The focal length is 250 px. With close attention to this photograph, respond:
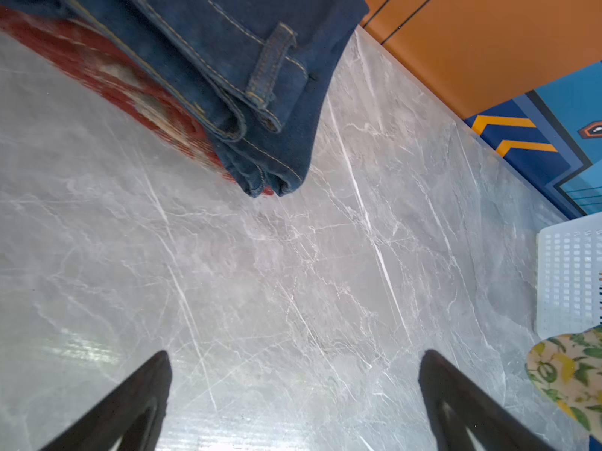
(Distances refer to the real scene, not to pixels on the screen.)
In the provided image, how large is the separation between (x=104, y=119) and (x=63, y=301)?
0.124 m

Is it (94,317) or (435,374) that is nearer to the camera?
(435,374)

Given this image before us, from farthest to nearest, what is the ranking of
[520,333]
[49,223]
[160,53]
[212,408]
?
[520,333]
[212,408]
[49,223]
[160,53]

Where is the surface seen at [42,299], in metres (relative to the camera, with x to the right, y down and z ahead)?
(-0.170, 0.046, 0.165)

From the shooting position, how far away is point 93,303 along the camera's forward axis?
0.177m

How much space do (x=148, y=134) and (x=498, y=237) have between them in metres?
0.527

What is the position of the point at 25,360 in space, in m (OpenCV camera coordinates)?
(-0.176, 0.081, 0.159)

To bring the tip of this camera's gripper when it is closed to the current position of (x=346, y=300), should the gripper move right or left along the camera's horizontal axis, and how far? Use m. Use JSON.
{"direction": "right", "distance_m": 0.052}

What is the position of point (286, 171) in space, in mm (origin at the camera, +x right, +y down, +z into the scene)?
(-10, -37, 182)

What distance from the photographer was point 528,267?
48.2cm

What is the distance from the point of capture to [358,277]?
28.9 cm

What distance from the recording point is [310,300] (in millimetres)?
258

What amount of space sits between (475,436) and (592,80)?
0.482m

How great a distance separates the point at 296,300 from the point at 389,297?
0.126 metres

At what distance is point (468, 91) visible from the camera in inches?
15.49

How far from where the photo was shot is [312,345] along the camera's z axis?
256mm

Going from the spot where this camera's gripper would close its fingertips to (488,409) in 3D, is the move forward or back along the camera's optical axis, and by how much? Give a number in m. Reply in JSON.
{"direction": "back", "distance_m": 0.027}

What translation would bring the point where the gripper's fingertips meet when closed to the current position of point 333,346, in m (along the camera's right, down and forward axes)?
(0.036, 0.069, 0.173)

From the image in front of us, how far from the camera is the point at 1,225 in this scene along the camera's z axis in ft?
0.516

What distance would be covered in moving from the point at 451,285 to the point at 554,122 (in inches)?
11.82

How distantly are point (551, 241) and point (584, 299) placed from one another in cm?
10.6

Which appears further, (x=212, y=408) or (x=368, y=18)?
(x=368, y=18)

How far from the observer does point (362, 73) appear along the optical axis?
0.312 metres

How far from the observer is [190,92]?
138 mm

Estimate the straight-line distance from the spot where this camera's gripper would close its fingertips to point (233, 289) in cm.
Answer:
14.0

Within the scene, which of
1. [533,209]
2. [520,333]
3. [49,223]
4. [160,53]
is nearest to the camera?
[160,53]

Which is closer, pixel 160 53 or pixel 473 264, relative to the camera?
pixel 160 53
